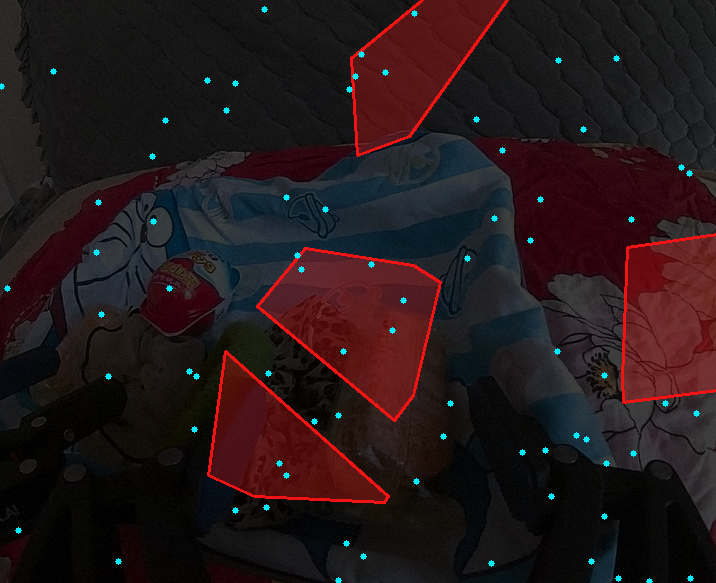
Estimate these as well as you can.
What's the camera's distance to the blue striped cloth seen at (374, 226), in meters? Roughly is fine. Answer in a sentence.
The depth is 0.22 m.
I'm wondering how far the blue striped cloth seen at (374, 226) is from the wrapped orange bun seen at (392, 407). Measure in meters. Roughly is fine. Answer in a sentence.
The distance is about 0.14 m.
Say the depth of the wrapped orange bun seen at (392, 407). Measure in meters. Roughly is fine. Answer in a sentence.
That's 0.11 m.
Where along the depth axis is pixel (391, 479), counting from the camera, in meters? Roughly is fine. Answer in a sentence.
I'd estimate 0.10 m.
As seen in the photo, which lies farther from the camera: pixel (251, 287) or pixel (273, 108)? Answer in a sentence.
Pixel (273, 108) is the farther one.
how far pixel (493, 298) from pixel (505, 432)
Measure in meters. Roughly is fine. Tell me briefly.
Estimated: 0.06 m.
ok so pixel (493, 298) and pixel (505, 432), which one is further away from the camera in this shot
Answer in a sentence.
I'd go with pixel (493, 298).
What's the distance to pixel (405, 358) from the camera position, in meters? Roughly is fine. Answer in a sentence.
Its depth is about 0.13 m.
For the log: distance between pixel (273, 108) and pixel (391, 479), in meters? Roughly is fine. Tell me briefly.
Around 0.47 m, point to point.
